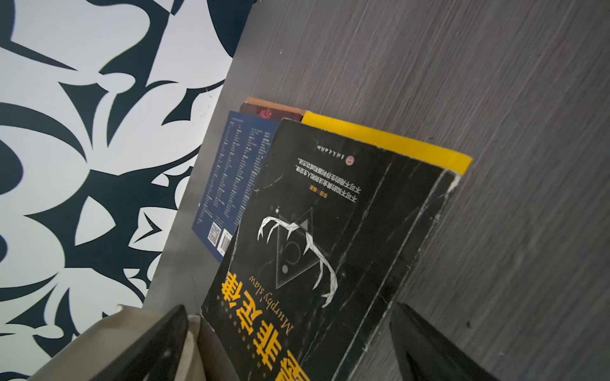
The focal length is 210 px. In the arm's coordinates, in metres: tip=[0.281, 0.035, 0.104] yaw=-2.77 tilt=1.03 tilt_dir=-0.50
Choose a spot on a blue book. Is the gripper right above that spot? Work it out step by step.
Blue book: at (234, 184)
Where the gripper would land: (356, 298)
Error right in the image: about -0.182 m
Error up in the image: about 0.104 m
Image right, in the arm's axes = (cos(yaw), sin(yaw)) = (cos(-2.77), sin(-2.77)) = (-0.932, -0.363)
Image up, in the arm's axes = (-sin(yaw), cos(yaw)) = (0.363, -0.932)
Move = error right * image right + error up * image up = -0.182 * (-0.932, -0.363) + 0.104 * (0.363, -0.932) = (0.207, -0.031) m
Target = tip + move = (0.281, 0.035) + (0.207, -0.031) = (0.488, 0.004) m
Distance to move = sqrt(0.207^2 + (-0.031)^2) = 0.209 m
Lined up (within 0.02 m)? 0.209 >= 0.02, so no
